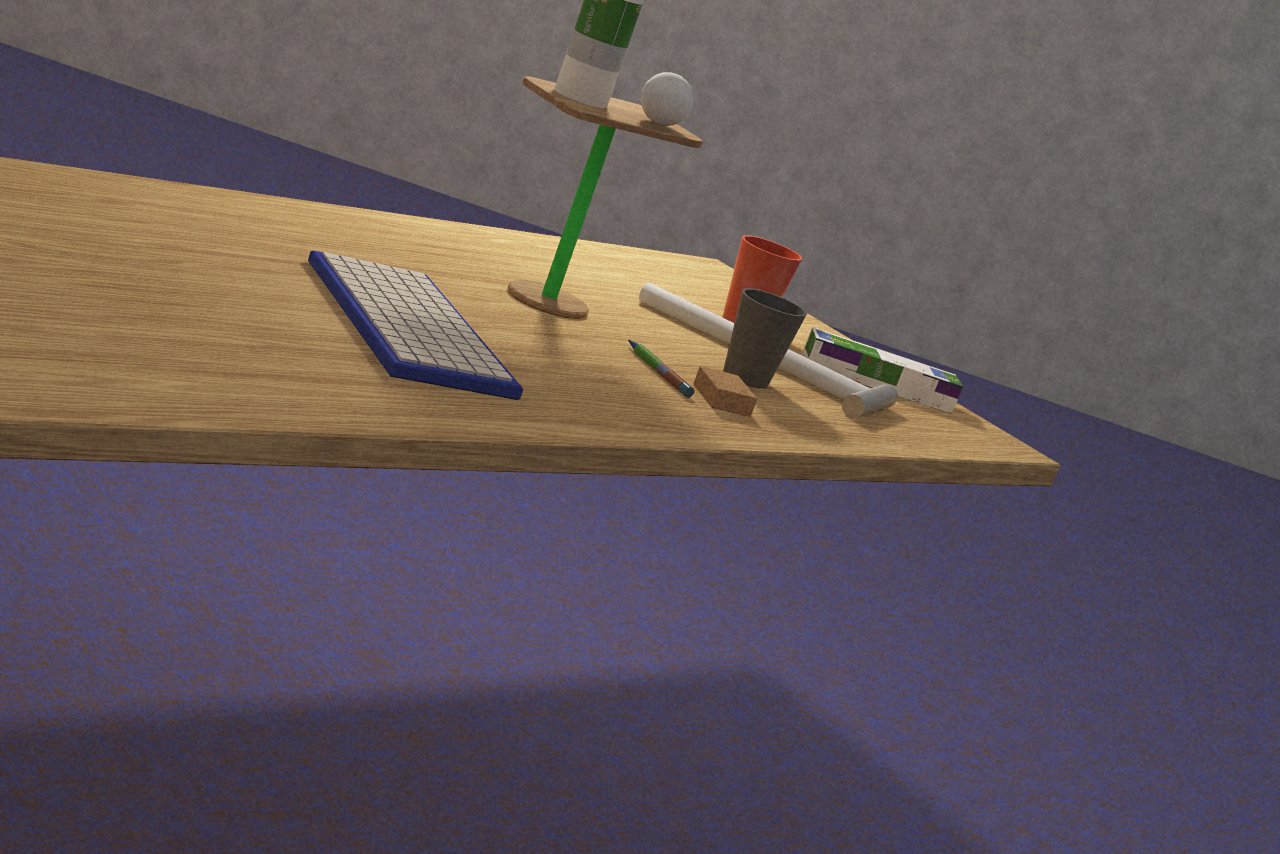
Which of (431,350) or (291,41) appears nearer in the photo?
(431,350)

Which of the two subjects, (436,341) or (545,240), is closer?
(436,341)

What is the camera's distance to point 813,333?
2.24 meters

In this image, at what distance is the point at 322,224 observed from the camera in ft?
6.83

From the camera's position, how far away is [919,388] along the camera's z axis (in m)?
2.25

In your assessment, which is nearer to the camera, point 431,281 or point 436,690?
point 431,281

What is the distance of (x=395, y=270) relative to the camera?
1.94 meters

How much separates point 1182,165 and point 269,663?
357.8 centimetres

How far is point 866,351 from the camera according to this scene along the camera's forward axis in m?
2.24

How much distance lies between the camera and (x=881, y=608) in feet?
11.08

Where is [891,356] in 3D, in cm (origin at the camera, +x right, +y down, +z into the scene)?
(30.2, -8.5, 226.1)

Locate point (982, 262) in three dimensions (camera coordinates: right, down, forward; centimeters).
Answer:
(96.4, -46.3, 530.8)

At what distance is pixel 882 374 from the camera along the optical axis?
7.341 ft

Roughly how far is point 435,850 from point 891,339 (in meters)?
3.44

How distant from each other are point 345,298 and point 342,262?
0.11 metres

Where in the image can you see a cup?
[760,271]

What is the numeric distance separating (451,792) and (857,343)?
73.0cm

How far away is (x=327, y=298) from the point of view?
183.2 cm
